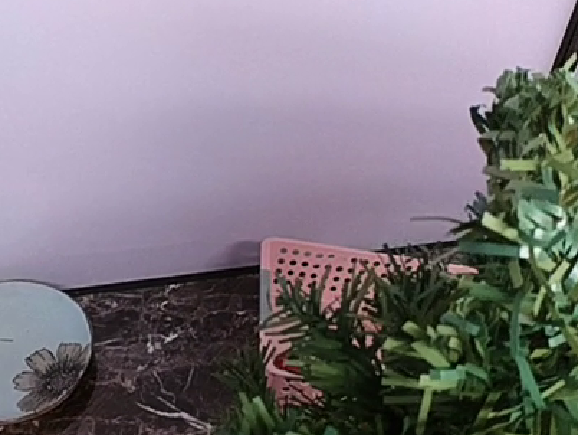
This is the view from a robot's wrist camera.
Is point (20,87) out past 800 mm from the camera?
No.
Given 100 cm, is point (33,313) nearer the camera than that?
Yes.
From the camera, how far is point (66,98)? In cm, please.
46.2 cm.
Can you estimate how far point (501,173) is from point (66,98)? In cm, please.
47.5 cm.
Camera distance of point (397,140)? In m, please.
0.693 m.
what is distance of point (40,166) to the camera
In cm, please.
48.7 cm.
